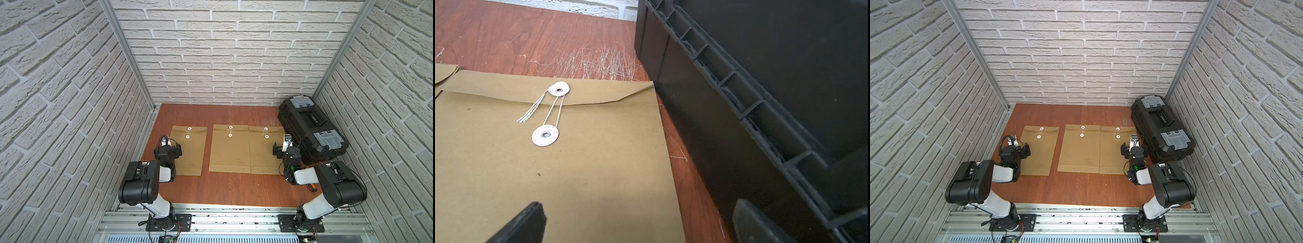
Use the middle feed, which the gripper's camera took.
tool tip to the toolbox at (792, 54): 10.7 cm
